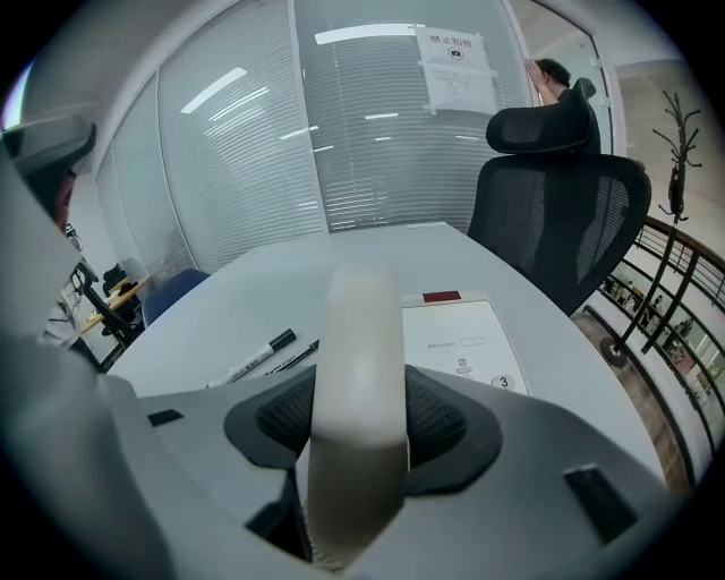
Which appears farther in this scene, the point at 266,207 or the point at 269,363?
the point at 266,207

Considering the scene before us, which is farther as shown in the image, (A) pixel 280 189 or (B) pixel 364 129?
(A) pixel 280 189

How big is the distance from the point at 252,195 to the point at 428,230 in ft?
2.73

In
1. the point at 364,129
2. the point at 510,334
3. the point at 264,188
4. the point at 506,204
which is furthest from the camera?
the point at 264,188

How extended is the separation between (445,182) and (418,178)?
0.12m

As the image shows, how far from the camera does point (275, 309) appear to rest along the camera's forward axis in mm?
295

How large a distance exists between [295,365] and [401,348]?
15.1 cm

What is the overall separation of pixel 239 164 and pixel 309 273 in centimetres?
76.0

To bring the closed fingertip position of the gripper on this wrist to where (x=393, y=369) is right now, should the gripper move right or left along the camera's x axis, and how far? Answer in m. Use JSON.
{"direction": "right", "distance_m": 0.025}

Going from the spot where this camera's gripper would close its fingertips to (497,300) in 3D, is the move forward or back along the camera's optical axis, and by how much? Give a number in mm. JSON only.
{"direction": "forward", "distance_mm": 120}

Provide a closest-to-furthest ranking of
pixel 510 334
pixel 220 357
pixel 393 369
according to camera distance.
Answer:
pixel 393 369
pixel 510 334
pixel 220 357

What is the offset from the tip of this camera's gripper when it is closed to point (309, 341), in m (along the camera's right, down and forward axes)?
(-0.065, 0.024, 0.114)

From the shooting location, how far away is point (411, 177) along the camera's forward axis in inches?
24.66

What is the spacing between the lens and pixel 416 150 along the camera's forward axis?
0.56 meters

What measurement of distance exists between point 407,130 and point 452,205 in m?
0.36

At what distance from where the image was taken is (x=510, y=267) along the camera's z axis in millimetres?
299

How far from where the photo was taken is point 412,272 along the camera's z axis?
1.115ft

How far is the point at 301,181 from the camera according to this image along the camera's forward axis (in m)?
0.67

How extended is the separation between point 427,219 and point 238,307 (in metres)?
0.76

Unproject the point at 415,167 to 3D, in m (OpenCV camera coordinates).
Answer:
(0.214, -0.483, 0.602)

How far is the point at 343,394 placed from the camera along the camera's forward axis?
8.2 centimetres

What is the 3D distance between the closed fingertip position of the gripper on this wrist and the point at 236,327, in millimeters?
269

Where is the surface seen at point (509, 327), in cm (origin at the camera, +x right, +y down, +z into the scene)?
(19.1, 5.6, 18.0)

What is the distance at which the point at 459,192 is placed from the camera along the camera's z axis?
0.63 m

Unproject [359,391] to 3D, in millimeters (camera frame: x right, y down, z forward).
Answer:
(-2, 57, 83)

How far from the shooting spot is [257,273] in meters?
0.47

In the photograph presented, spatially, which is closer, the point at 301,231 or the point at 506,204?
the point at 506,204
